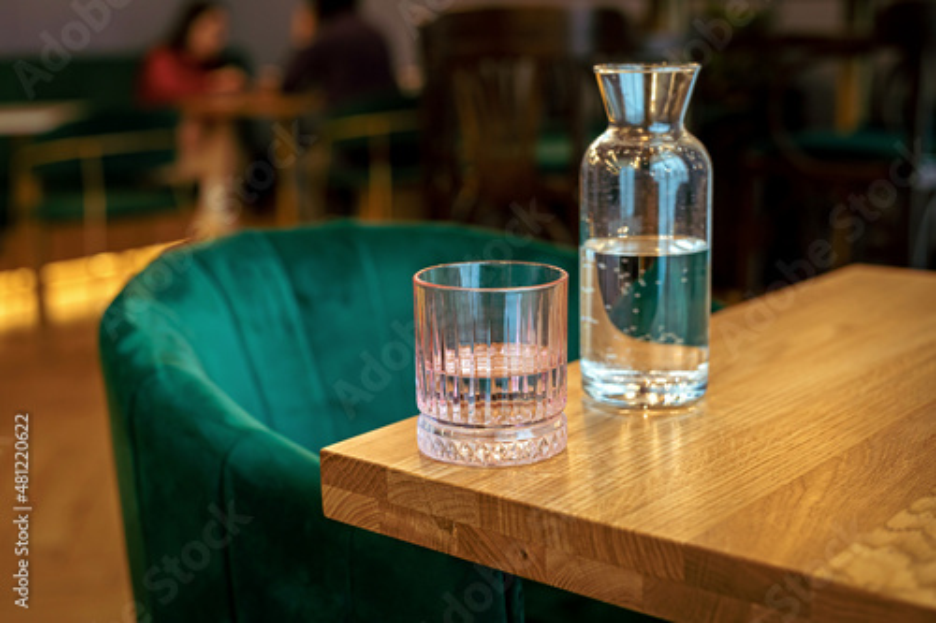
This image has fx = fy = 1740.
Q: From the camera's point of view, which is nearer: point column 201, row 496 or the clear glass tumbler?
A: clear glass tumbler
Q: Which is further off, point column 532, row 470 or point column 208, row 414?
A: point column 208, row 414
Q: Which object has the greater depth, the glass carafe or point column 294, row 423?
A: point column 294, row 423
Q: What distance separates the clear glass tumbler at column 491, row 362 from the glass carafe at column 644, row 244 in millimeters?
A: 158
